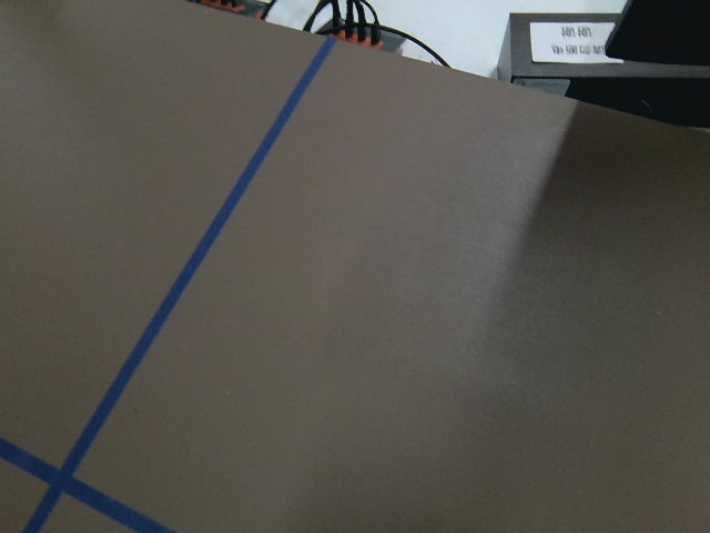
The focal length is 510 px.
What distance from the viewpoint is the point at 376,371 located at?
335 mm

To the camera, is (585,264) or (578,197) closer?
(585,264)

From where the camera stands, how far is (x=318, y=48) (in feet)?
1.513

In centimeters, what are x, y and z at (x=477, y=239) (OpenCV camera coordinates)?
(8.8, -1.8, 36.7)

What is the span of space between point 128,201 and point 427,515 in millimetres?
319

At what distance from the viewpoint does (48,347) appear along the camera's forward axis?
0.364 m

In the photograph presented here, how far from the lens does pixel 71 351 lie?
0.361 m

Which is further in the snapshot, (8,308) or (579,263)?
(8,308)

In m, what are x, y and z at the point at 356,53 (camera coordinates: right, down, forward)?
(0.001, -0.187, 0.454)

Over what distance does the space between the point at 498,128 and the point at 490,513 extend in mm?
278

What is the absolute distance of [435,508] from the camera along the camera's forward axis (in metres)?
0.298

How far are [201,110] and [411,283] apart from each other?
0.796 feet

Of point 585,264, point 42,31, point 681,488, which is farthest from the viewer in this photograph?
point 42,31

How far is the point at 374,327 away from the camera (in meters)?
0.348

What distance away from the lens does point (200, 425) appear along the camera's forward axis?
33.1 cm

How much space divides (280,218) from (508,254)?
0.170 metres

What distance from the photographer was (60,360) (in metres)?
0.359

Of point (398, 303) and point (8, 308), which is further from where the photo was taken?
point (8, 308)

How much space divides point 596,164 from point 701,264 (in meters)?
0.100

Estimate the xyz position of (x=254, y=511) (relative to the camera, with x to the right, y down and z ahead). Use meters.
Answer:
(-0.060, 0.148, 0.306)

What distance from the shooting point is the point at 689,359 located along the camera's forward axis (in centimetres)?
31.9

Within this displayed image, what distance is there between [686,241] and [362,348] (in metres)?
0.235

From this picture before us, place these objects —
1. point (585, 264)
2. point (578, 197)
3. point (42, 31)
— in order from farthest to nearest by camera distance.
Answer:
point (42, 31) → point (578, 197) → point (585, 264)
